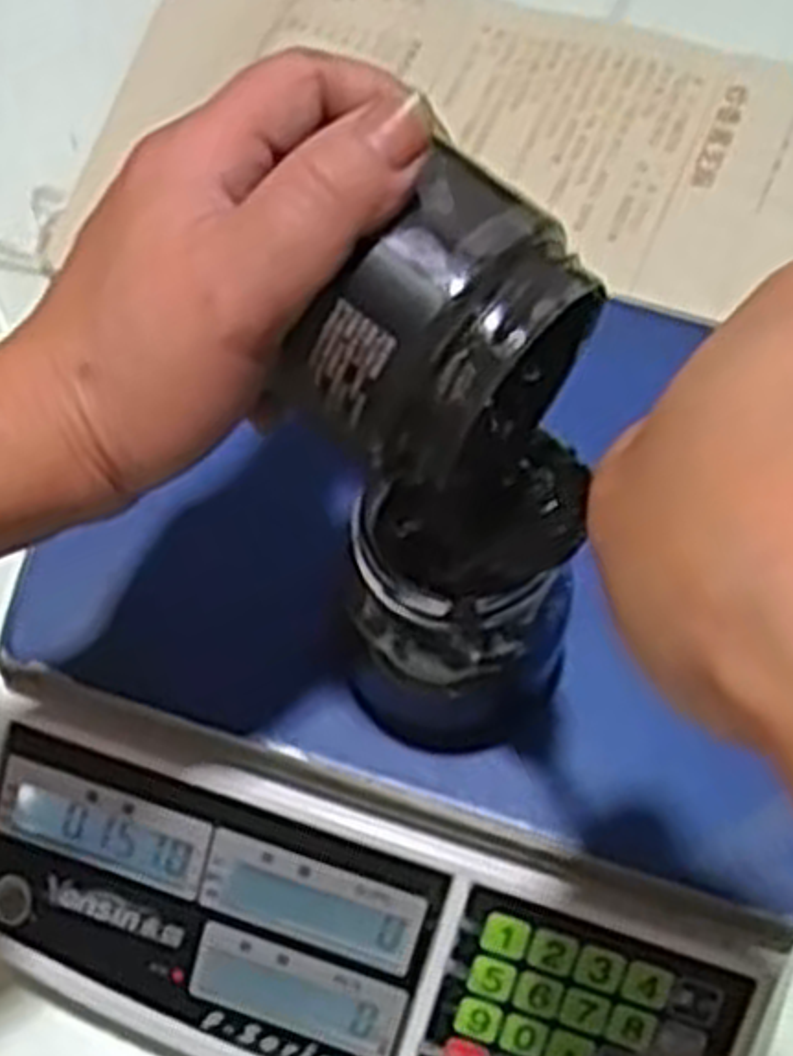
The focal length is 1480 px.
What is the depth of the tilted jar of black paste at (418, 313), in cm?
31.6
